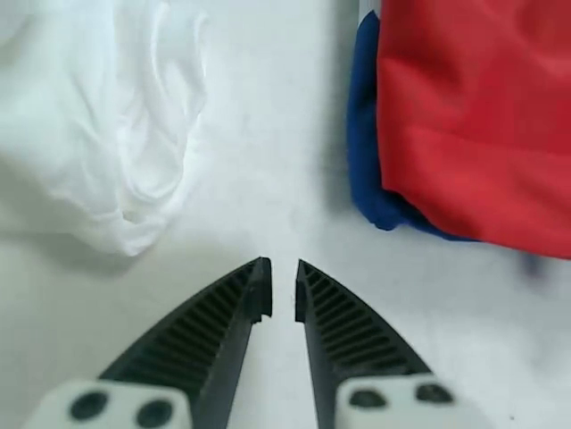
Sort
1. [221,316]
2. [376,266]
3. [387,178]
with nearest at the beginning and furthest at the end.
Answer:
[221,316] < [387,178] < [376,266]

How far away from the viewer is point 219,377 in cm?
9.1

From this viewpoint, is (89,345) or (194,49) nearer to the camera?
(89,345)

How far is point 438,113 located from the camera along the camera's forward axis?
0.447 ft

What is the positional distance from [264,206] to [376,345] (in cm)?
8.4

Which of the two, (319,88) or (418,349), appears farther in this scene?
(319,88)

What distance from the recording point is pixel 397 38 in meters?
0.150

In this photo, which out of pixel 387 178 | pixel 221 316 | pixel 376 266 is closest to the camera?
pixel 221 316

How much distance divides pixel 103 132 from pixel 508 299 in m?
0.176

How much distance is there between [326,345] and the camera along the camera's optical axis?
0.304ft

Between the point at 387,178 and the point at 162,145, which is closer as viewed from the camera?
the point at 387,178

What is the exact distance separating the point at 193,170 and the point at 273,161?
0.109 ft

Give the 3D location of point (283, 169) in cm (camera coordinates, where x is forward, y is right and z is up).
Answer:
(16.8, -0.4, 1.9)

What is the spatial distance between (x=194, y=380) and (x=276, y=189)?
96 mm

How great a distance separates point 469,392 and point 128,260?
136 millimetres

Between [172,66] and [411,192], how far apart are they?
0.389ft

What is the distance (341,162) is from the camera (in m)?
0.171

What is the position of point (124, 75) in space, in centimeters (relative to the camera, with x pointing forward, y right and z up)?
(17.4, -7.3, 6.0)

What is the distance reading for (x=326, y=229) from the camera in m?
0.162

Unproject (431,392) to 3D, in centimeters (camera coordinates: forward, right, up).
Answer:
(7.5, 2.6, -3.3)

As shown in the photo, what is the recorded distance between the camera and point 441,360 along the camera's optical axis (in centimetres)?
15.2

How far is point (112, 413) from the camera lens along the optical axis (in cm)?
6.9

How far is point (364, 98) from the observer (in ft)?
0.536
